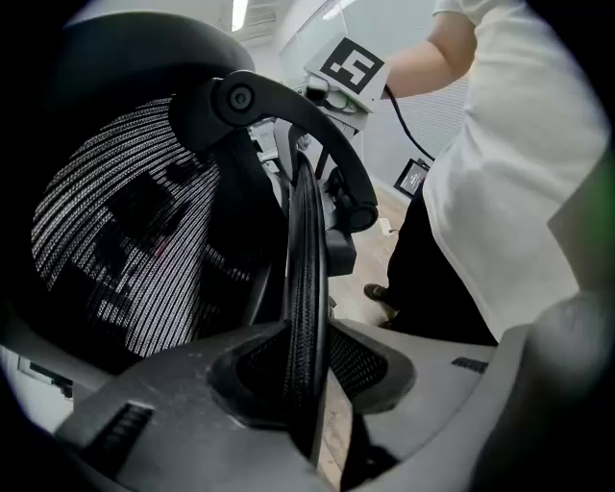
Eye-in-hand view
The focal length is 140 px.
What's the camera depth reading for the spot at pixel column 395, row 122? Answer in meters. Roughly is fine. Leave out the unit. 1.1
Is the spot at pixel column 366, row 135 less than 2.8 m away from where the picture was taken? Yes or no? Yes.
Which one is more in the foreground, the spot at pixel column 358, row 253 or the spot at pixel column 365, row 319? spot at pixel column 365, row 319
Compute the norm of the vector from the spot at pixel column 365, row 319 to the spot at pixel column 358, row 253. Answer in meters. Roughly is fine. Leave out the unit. 0.6
